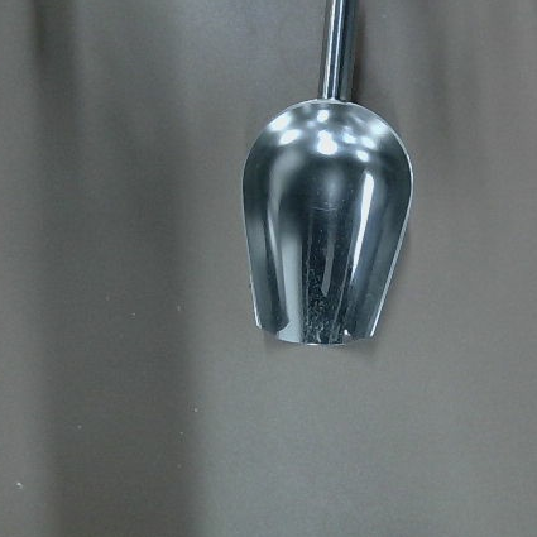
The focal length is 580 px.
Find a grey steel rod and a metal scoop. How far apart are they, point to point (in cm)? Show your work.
Grey steel rod: pixel (340, 60), depth ≈ 32.6 cm
Metal scoop: pixel (326, 171), depth ≈ 32.7 cm
Gap across the image ≈ 6.2 cm
Depth gap = 32.7 − 32.6 = 0.1 cm
Total distance = √(gap across the image² + depth gap²) = √(6.2² + 0.1²) = 6.2 cm
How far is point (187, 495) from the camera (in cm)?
35.8
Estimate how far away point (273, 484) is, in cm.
36.2
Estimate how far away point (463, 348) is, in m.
0.372
